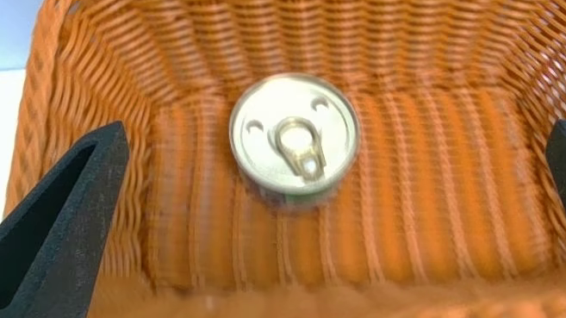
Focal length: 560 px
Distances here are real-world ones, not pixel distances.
distance between the spot at pixel [530, 14] and the spot at pixel [471, 268] ... 14.4 centimetres
distance between the spot at pixel [362, 174] and the spot at pixel [87, 192] ... 24.1 centimetres
distance between the spot at pixel [497, 131] and the spot at pixel [290, 30] ... 13.6 centimetres
farthest of the spot at pixel [87, 192] and the spot at pixel [290, 30] ... the spot at pixel [290, 30]
farther item, the spot at pixel [362, 174] vs the spot at pixel [47, 224] ... the spot at pixel [362, 174]
sensor-to-spot at pixel [530, 14] distance ... 30.9 centimetres
